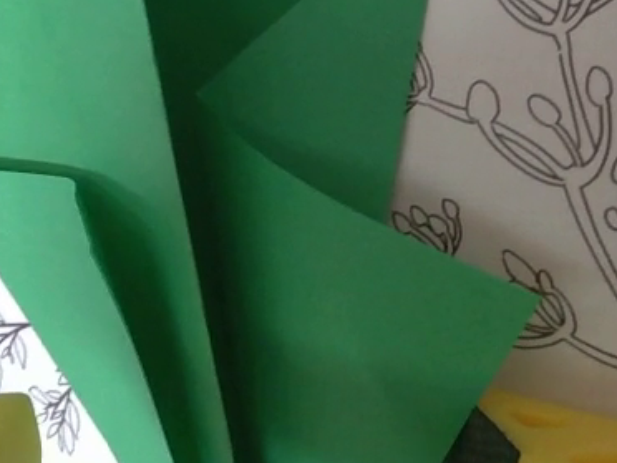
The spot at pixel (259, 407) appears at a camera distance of 9.9 centimetres.
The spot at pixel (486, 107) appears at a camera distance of 8.9 centimetres.
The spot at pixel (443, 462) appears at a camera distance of 9.5 centimetres.
